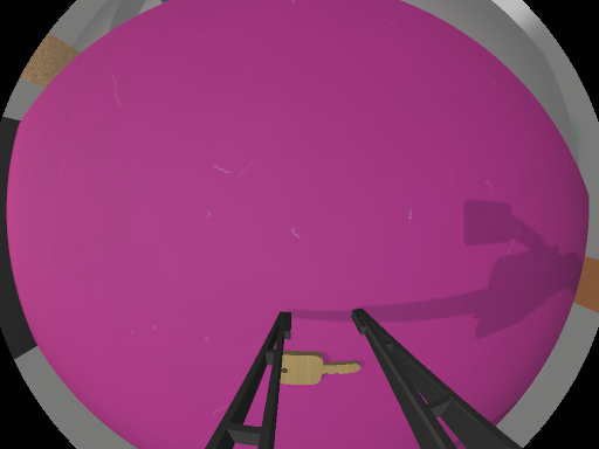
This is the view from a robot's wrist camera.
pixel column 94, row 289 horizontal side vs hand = left
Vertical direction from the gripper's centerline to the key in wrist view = down
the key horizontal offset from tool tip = 4 millimetres left
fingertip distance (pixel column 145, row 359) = 140 millimetres
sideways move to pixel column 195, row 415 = 100 millimetres left
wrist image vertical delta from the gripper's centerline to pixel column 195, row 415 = 126 millimetres down
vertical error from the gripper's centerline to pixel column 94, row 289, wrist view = 10 millimetres down
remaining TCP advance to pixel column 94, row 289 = 6 millimetres
